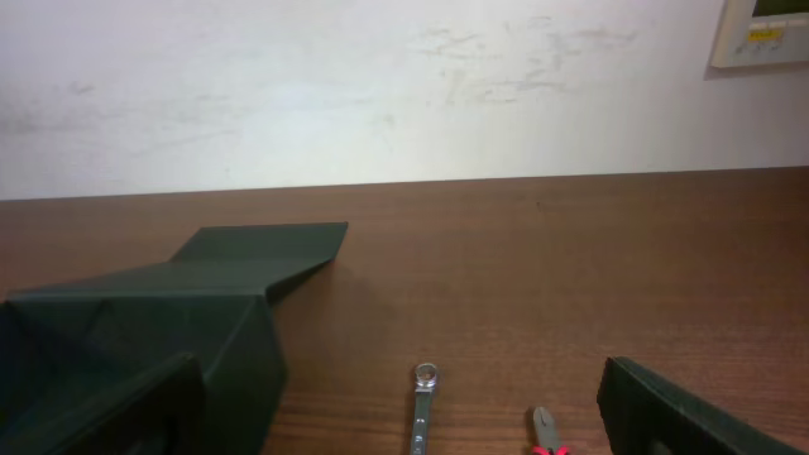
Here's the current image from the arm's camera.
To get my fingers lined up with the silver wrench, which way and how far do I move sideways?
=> Right 2cm
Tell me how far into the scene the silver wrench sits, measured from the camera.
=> 33cm
